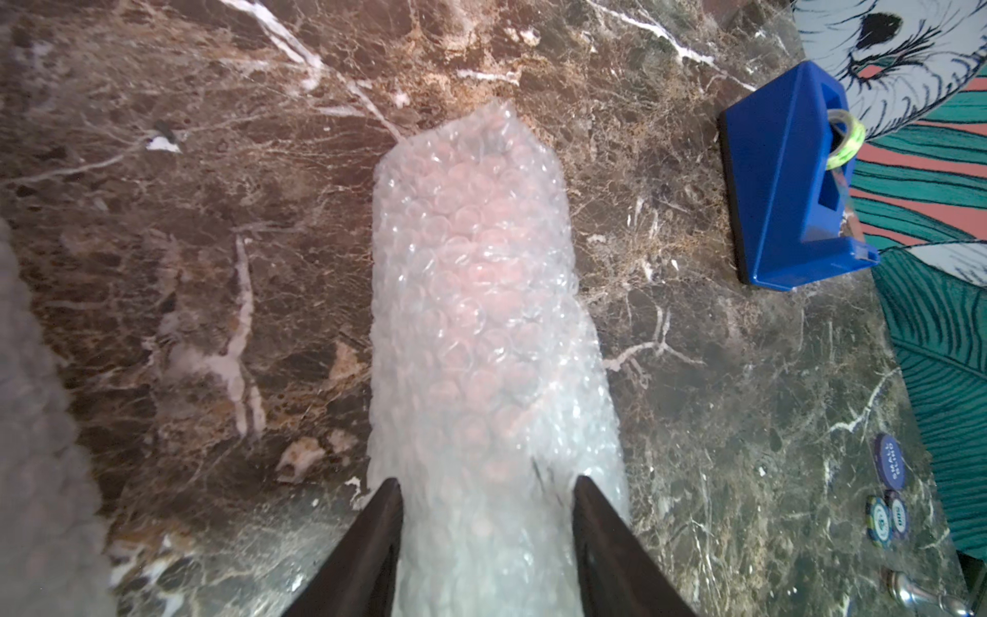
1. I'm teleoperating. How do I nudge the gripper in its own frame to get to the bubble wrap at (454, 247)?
1.0 cm to the left, 5.3 cm up, 4.2 cm forward
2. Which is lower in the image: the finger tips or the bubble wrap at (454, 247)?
The finger tips
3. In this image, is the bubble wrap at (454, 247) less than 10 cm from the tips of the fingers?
Yes
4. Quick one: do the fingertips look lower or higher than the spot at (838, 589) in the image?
Higher
